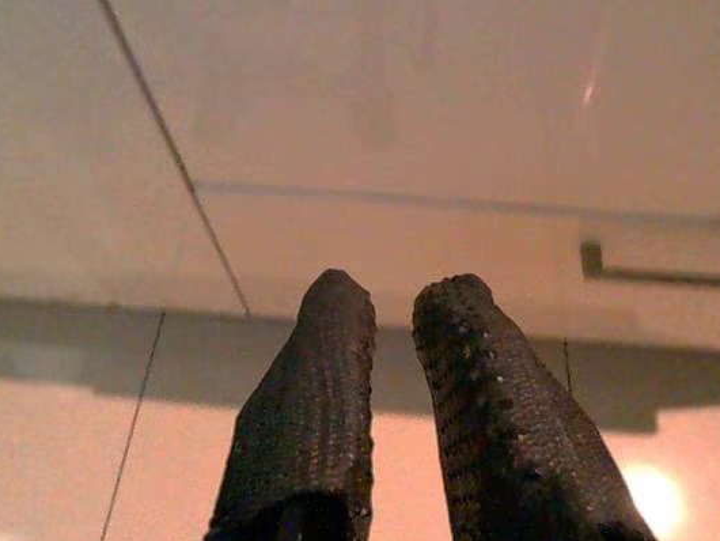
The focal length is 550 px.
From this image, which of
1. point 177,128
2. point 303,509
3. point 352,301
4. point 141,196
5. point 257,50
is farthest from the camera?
point 141,196

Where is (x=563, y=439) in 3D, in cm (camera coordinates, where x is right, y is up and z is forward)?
(2.3, -1.9, 6.2)

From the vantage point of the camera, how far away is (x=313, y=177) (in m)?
0.429

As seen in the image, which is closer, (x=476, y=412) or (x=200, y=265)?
(x=476, y=412)

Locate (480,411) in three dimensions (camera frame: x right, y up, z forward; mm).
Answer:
(15, -18, 68)

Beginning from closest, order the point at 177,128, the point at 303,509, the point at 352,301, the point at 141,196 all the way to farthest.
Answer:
the point at 303,509, the point at 352,301, the point at 177,128, the point at 141,196

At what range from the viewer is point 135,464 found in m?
0.710

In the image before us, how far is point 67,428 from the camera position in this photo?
73.5cm

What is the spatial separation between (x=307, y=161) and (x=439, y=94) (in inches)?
4.78

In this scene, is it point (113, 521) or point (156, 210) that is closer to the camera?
point (156, 210)

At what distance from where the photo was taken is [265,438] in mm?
63

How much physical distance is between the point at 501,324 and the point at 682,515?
74.6 cm

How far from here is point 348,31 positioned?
29.7cm

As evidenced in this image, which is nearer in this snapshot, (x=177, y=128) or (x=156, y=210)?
(x=177, y=128)

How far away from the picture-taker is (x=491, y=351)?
0.240 feet

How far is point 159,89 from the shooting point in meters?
0.357

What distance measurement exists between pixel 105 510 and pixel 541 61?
2.309 ft

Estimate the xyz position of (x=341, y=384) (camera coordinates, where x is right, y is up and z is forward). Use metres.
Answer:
(-0.002, -0.014, 0.068)

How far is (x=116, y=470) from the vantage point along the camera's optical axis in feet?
2.315

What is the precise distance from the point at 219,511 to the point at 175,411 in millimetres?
735

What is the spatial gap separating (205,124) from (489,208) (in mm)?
229

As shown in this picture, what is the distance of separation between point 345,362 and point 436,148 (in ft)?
1.084

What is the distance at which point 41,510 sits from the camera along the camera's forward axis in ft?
2.259
